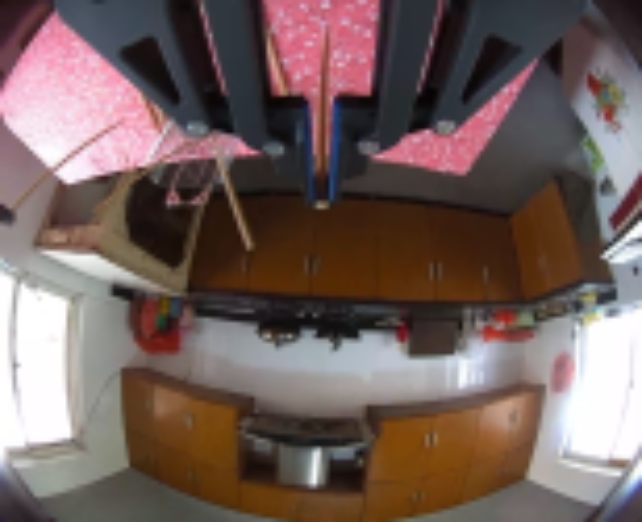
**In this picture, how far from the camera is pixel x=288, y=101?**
0.06 metres from the camera.

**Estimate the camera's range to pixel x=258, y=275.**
The camera is 1.43 metres from pixel x=258, y=275.

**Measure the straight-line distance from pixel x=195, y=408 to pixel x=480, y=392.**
~2.30 metres

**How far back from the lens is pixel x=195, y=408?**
Around 1.33 metres.

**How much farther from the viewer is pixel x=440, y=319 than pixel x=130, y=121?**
Pixel x=440, y=319 is 1.38 metres farther back.

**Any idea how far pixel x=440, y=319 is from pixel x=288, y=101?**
Best guess: 1.94 metres.

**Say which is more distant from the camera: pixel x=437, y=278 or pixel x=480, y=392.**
Probably pixel x=480, y=392.

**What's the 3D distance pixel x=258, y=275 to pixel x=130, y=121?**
approx 1.16 metres

